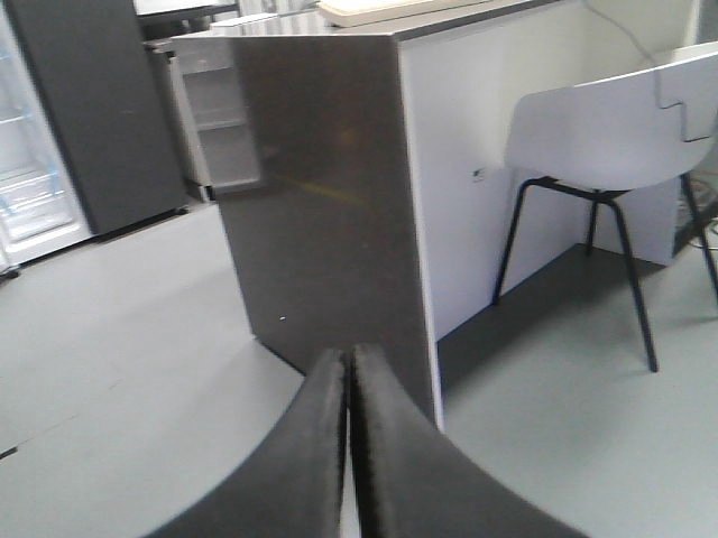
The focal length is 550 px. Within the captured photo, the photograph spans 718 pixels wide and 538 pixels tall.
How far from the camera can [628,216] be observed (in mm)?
1891

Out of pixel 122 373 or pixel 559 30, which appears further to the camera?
pixel 122 373

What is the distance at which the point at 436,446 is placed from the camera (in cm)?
7.8

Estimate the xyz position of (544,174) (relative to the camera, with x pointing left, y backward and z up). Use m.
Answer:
(-0.525, -1.473, 0.194)

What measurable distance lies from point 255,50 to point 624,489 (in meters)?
1.16

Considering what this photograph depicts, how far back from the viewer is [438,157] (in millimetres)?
1402

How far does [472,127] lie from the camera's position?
145.5cm

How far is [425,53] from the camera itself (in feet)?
4.14

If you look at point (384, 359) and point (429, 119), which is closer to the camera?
point (384, 359)

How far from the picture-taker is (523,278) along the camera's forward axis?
74.11 inches

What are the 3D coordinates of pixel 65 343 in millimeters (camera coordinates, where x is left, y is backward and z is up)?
(970, -1927, -333)

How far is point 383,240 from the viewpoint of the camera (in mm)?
1059

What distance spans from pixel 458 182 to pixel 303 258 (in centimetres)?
48.0

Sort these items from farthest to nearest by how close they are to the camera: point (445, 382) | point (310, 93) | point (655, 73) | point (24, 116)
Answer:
point (24, 116) → point (445, 382) → point (655, 73) → point (310, 93)

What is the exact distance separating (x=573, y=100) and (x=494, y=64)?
26.1cm

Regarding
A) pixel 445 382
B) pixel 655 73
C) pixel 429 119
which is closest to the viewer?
pixel 655 73

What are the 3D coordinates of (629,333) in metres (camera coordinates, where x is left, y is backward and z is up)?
(-0.794, -1.564, -0.242)

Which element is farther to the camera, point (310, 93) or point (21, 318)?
point (21, 318)

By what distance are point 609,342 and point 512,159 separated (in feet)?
1.89

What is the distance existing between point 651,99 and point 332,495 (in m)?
1.33

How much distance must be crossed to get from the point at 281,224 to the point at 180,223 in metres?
1.58

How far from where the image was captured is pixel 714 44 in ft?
4.71

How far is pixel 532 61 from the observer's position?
1536 mm
